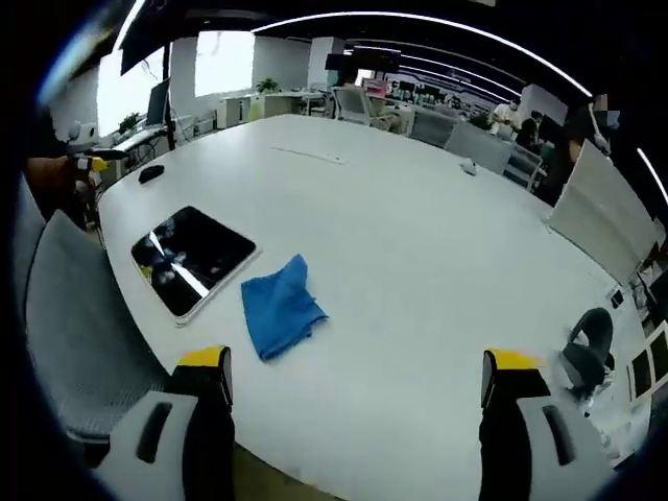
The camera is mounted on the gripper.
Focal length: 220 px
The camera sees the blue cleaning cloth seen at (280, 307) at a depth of 230 mm.
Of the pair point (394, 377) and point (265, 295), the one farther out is point (265, 295).
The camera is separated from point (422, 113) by 1412 mm.
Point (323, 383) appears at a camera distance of 190 mm.
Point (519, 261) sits 383 mm from the camera.
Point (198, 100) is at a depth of 3041 mm.
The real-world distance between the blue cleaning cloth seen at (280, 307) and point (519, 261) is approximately 494 mm.
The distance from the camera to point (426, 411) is 173 mm.
